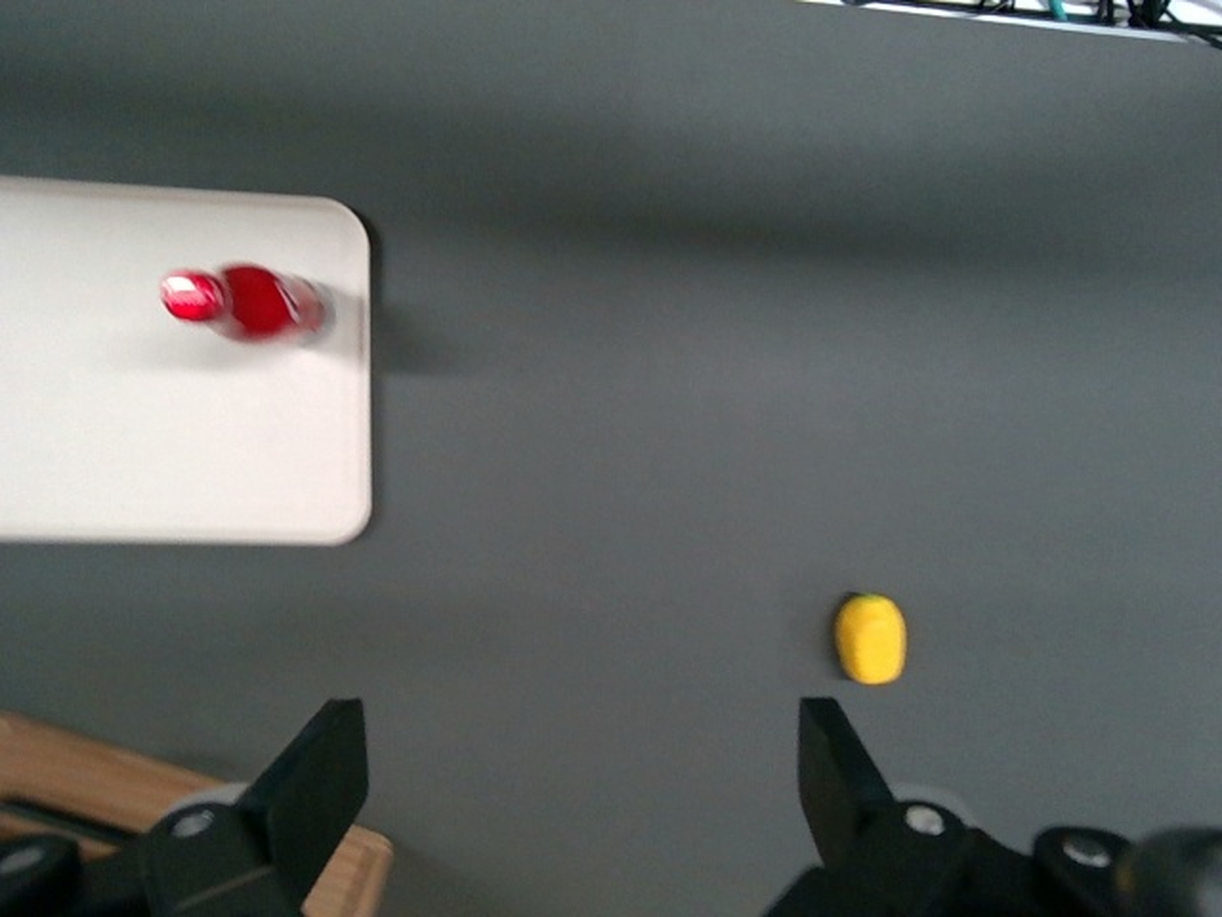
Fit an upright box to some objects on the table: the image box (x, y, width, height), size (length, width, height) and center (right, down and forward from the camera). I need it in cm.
yellow oval object: [834, 594, 73, 92]; [7.4, 5.2, 4.2]; [22.3, 15.4, 63.7] cm

